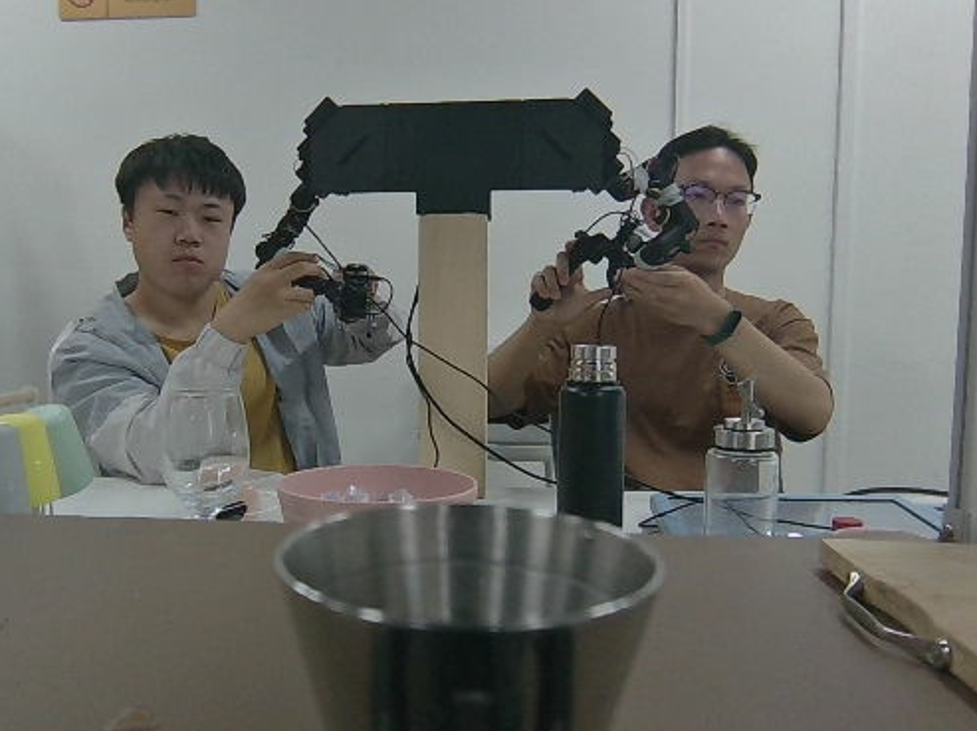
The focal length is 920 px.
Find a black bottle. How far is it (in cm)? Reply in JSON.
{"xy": [591, 399], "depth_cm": 96.8}
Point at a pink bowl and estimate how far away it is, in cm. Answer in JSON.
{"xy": [335, 478], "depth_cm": 96.1}
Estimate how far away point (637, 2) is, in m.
2.414
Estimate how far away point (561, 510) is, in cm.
100.4
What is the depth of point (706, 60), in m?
2.419
